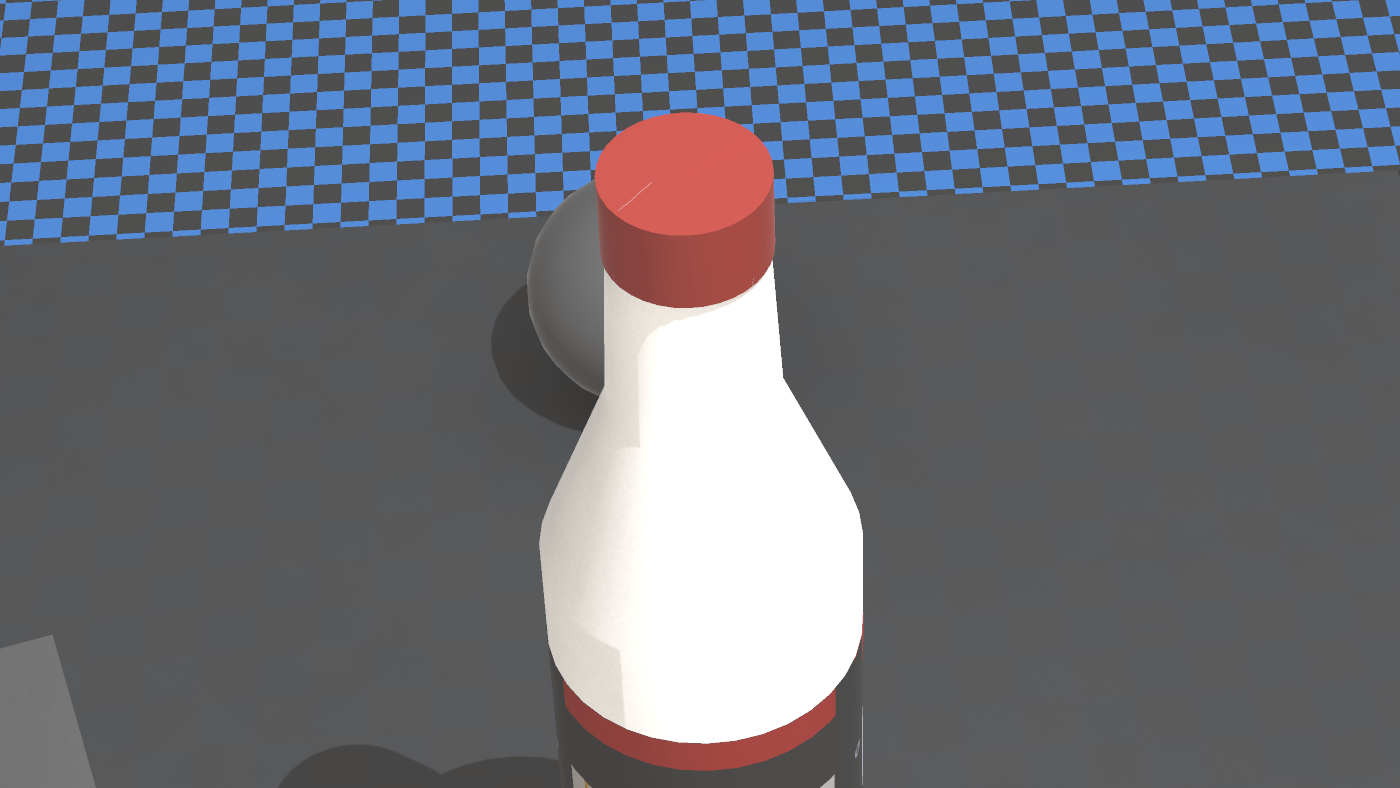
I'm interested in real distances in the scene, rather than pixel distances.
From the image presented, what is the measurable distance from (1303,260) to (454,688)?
24.4cm

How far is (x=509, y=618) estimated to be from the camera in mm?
870

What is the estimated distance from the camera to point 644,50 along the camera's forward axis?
83.35 inches

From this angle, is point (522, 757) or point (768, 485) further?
point (522, 757)

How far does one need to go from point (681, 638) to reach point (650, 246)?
3.38 inches

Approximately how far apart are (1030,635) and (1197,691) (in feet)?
0.132

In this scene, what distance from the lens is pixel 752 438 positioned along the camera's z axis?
663mm

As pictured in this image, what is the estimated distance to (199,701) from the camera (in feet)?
2.807

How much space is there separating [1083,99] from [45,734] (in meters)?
1.626

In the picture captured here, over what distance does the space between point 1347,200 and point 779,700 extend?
319 millimetres

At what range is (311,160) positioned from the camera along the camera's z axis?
2064 mm

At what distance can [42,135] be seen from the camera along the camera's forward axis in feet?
6.837

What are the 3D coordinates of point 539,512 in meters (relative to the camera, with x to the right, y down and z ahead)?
(-0.038, 0.028, 0.892)

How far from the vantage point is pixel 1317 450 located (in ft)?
2.945

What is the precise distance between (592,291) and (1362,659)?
195mm

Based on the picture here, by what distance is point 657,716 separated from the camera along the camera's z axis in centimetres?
69.4

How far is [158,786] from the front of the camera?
2.754ft

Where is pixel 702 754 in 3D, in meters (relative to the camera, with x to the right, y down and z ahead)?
(0.000, 0.067, 0.700)

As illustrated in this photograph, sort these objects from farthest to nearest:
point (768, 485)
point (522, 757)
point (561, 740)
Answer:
point (522, 757)
point (561, 740)
point (768, 485)

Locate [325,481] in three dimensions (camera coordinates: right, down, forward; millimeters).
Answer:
(-89, 21, 900)

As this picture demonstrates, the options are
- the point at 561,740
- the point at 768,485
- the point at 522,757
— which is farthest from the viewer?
the point at 522,757

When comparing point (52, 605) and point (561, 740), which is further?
point (52, 605)

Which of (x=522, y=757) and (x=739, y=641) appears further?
(x=522, y=757)
